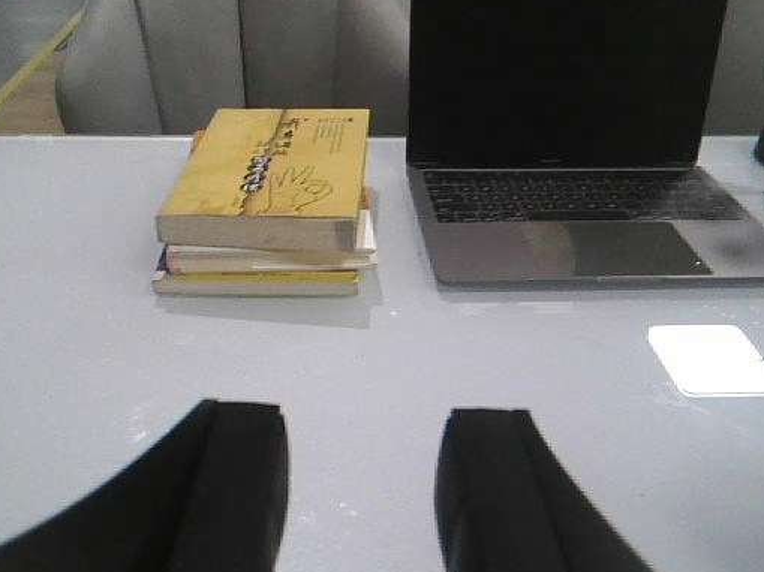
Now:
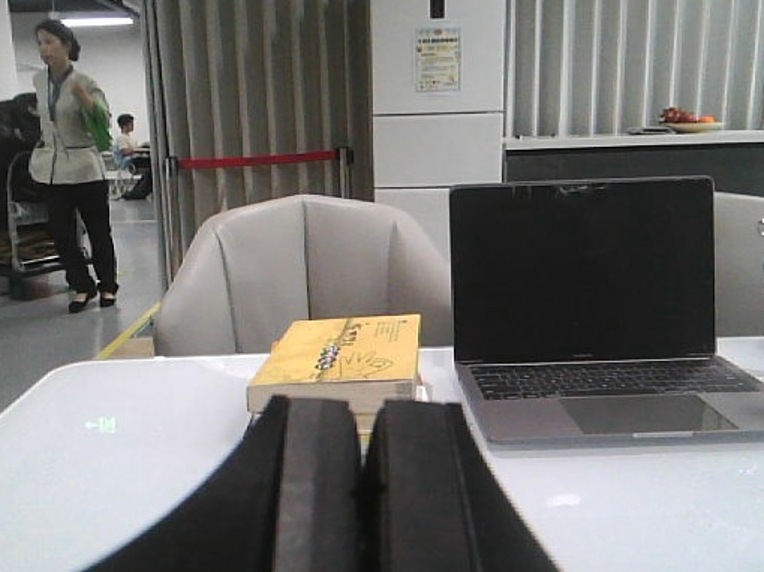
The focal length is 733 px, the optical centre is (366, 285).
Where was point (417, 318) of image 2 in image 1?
[365, 115]
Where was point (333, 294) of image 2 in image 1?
[271, 53]
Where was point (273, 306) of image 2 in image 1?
[200, 64]
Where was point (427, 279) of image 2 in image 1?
[382, 40]
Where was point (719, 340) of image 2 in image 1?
[702, 142]
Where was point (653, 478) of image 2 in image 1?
[613, 337]
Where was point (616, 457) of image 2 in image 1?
[575, 306]
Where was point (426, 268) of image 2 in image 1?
[381, 26]
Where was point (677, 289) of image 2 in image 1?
[670, 88]
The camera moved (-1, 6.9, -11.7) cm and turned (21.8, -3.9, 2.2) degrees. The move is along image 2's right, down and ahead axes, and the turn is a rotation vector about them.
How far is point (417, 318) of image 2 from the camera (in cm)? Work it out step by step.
Same point in image 1: (365, 115)
Lens distortion: small
With the camera's turn undone = (365, 115) rotated by (-21.8, 3.9, -2.2) degrees = (414, 397)
Disparity in y = 397 - 318 = 79 px
Pixels from centre = 397 - 285 = 112 px
Depth = (focal length * move down - pixels from centre * move ahead) / disparity = (733 * 6.9 - 112 * (-11.7)) / 79 = (5057.7 - (-1310.4)) / 79 = 6368.1 / 79 = 80.6 cm
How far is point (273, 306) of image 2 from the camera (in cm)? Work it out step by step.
Same point in image 1: (200, 64)
Lens distortion: small
With the camera's turn undone = (200, 64) rotated by (-21.8, 3.9, -2.2) degrees = (255, 356)
Disparity in y = 356 - 306 = 50 px
Pixels from centre = 356 - 285 = 71 px
Depth = (focal length * move down - pixels from centre * move ahead) / disparity = (733 * 6.9 - 71 * (-11.7)) / 50 = (5057.7 - (-830.7)) / 50 = 5888.4 / 50 = 117.8 cm
